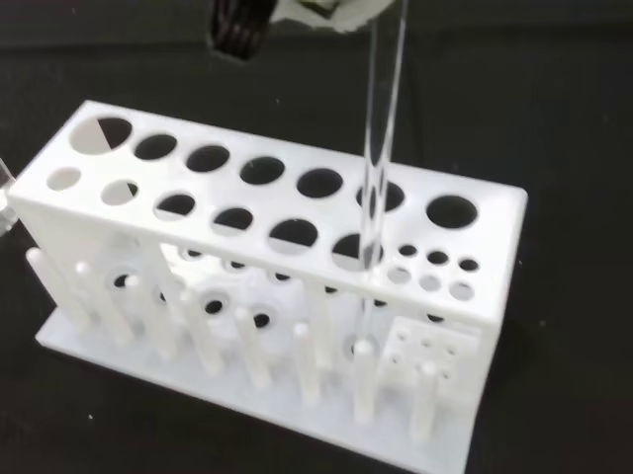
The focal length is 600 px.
### So how far away from us is point (164, 353) in this picture in inches?
12.2

### If I'm looking through this camera, how far away is the rod at pixel (382, 149) in inches? Not visible? Then just say "NOT_FOUND".
7.3

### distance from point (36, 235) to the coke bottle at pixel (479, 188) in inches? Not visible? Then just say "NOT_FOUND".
NOT_FOUND

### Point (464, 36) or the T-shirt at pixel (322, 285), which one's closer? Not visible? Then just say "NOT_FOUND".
NOT_FOUND

